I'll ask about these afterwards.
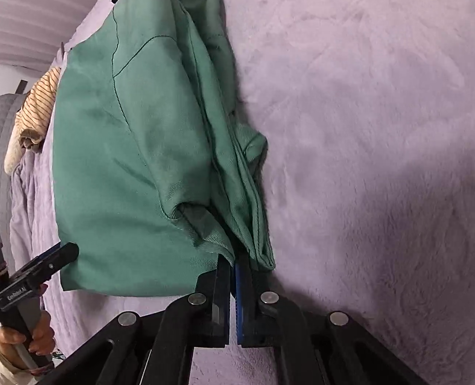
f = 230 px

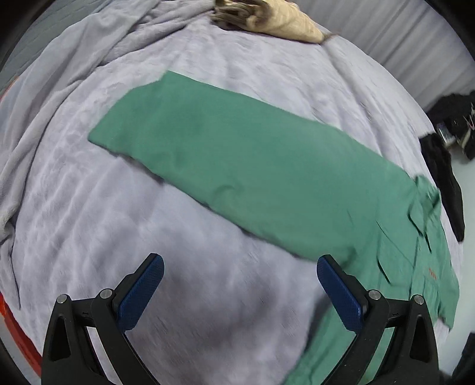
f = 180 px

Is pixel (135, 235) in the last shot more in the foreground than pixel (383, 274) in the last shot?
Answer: yes
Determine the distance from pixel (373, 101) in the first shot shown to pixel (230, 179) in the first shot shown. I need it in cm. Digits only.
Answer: 7.2
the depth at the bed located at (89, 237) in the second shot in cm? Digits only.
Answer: 13.9
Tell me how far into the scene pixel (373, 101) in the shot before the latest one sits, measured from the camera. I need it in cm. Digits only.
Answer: 6.8
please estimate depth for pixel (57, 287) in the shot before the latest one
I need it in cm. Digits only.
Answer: 34.7
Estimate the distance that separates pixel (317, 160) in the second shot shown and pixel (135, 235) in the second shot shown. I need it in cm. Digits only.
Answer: 24.3
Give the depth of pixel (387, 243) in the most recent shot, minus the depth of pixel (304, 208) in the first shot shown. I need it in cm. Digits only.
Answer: 13.3
